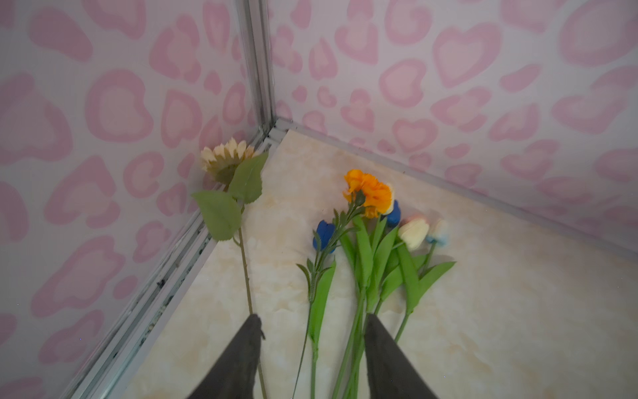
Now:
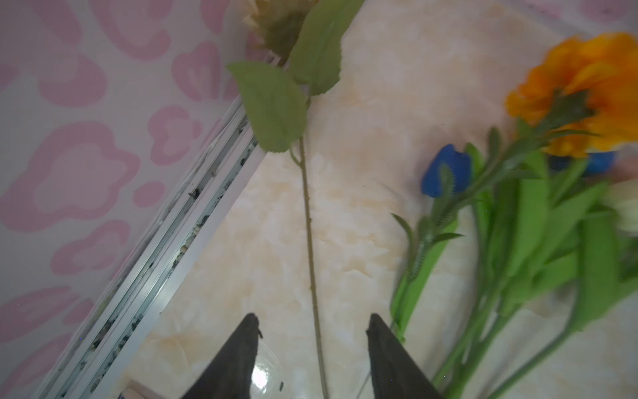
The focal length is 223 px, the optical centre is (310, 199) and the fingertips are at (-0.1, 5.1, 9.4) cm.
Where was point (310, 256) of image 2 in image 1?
[250, 305]
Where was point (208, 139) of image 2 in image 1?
[174, 240]
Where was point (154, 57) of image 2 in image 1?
[148, 195]
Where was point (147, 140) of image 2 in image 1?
[133, 245]
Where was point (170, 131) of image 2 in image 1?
[149, 237]
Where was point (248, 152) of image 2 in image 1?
[204, 244]
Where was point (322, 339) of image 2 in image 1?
[263, 367]
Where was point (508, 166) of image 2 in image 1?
[345, 227]
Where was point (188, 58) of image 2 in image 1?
[167, 193]
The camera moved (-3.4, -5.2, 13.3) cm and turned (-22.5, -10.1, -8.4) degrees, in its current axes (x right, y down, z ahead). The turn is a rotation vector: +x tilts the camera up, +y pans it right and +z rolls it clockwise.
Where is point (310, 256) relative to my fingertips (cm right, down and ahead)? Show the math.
Same point in image 1: (250, 305)
Lens distortion: small, but non-square pixels can throw off triangulation
Depth ~ 20.8 cm
Right of the camera ~ 0.0 cm
Down from the camera ~ 4.9 cm
Offset = (right, down, depth) - fingertips = (0.0, 4.9, 20.8) - (-0.1, 5.1, 9.4) = (0.1, -0.2, 11.4) cm
Would closing now pinch that exact spot? no
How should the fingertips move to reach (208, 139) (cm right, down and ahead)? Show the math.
Same point in image 1: (174, 240)
Lens distortion: small
Without the rotation = (174, 240) rotated by (22.5, 10.1, 8.4) degrees = (223, 135)
Disparity in x = 223 - 208 = 15 px
Pixels from centre = 223 - 310 = -87 px
Depth = (focal length * move right - pixels from centre * move ahead) / disparity = (223 * (-3.4) - (-87) * 13.3) / 15 = (-758.2 - (-1157.1)) / 15 = 398.9 / 15 = 26.6 cm
Right of the camera ~ -12.1 cm
Down from the camera ~ -6.7 cm
Offset = (right, down, depth) - fingertips = (-12.1, -6.7, 26.6) - (-0.1, 5.1, 9.4) = (-12.0, -11.8, 17.2) cm
Would closing now pinch that exact spot? no
